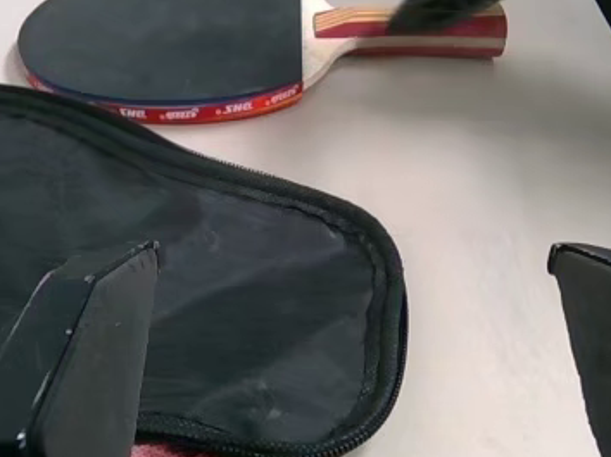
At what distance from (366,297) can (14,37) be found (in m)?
0.277

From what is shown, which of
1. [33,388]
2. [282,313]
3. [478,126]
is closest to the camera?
[33,388]

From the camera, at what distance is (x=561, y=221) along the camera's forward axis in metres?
0.281

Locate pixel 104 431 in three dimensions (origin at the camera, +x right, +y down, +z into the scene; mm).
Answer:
(-22, 22, 75)

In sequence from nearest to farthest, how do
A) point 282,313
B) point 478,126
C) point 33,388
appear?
point 33,388
point 282,313
point 478,126

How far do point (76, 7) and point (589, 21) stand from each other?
0.305 meters

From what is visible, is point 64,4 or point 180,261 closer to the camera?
point 180,261

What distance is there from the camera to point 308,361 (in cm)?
21.0

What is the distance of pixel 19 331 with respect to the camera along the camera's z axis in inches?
2.72

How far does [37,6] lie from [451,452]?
36.1 centimetres

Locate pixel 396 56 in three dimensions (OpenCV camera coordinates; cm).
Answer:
(5.0, -9.4, 36.8)

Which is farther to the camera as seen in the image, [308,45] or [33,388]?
[308,45]

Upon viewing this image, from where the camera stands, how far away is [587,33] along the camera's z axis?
39.9 cm

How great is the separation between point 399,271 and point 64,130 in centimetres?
15.0

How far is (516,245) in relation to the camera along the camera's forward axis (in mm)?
269

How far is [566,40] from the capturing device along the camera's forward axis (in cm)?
39.4

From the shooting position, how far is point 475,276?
25.5 centimetres

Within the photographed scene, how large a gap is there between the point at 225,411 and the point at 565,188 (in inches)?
7.42

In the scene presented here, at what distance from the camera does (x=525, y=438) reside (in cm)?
20.5

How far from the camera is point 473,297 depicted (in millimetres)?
248

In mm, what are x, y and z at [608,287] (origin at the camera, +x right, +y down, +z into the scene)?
(39, 8, 87)

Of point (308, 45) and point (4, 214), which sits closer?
point (4, 214)

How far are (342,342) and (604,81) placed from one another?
240 millimetres
